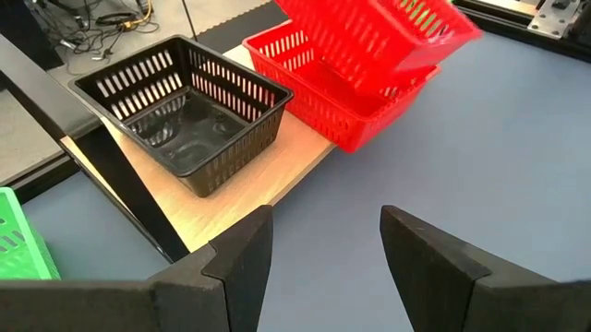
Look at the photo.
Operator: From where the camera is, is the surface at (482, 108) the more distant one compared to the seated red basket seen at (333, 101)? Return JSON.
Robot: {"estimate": true}
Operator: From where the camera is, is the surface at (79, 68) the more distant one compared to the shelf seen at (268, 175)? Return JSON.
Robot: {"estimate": true}
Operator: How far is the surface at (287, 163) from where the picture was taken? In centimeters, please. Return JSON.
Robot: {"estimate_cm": 26.4}
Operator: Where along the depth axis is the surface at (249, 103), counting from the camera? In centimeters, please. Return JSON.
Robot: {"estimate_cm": 27.7}
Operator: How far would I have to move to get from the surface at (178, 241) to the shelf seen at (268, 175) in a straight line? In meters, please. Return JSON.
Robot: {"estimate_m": 0.104}
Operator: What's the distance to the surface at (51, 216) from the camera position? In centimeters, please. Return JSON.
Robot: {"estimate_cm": 27.9}
